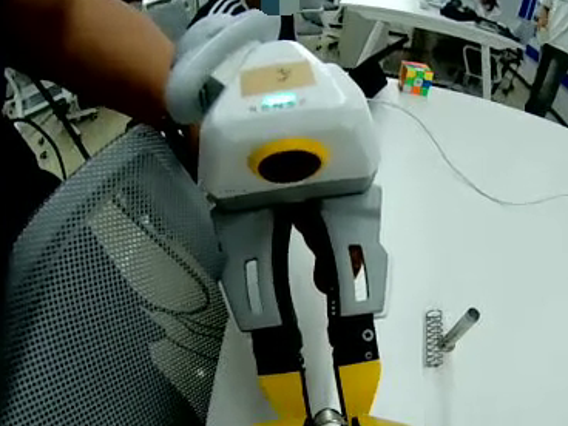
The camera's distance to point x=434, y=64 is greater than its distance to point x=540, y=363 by 192.1 centimeters.
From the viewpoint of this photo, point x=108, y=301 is 20.4 centimeters away.
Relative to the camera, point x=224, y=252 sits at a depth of 15.4 centimeters.
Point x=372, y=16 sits 161.4 centimeters from the camera.
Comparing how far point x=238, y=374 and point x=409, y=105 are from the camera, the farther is point x=409, y=105.
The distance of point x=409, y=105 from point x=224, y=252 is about 53.8 centimeters.
